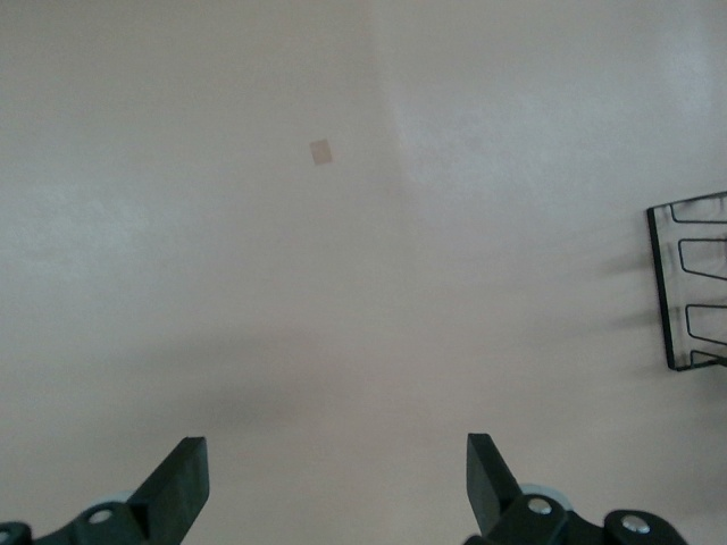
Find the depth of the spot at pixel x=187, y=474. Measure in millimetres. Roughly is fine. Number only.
134
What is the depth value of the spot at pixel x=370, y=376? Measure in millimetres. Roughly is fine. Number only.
592
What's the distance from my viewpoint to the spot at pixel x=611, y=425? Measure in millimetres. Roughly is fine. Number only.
602
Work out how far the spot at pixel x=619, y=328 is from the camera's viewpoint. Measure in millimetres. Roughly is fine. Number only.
590
